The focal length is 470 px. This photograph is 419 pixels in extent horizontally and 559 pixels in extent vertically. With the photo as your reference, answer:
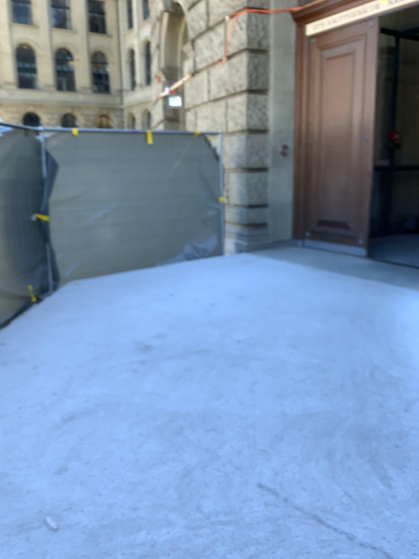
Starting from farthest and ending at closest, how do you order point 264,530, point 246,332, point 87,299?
point 87,299
point 246,332
point 264,530

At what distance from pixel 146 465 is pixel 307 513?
0.76 meters

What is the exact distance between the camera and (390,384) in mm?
2814

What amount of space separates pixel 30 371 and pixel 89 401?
0.67 meters

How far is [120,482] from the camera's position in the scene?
209 cm

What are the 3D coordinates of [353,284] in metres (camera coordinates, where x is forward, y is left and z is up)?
(4.73, -1.44, -0.06)

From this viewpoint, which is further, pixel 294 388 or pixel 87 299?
pixel 87 299

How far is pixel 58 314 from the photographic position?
4.36 m

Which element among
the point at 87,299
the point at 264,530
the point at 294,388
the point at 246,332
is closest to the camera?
the point at 264,530

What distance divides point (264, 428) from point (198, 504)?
0.61 m

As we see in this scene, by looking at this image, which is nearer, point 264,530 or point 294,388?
point 264,530

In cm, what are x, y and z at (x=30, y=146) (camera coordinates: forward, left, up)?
(493, 188, 138)

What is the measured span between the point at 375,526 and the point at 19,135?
4.60m

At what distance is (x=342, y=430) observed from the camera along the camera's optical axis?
2.41 meters

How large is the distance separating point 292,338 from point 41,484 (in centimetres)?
206

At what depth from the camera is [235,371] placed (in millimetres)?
3080

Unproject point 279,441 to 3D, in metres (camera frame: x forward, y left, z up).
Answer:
(2.34, -0.34, -0.81)

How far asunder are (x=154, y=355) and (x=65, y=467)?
124 centimetres

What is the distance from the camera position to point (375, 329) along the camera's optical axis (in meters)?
3.61

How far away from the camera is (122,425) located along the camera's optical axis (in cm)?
251

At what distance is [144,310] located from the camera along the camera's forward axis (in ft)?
14.3

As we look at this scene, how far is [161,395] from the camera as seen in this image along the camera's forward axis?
281 cm

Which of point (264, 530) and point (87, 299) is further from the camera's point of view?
point (87, 299)
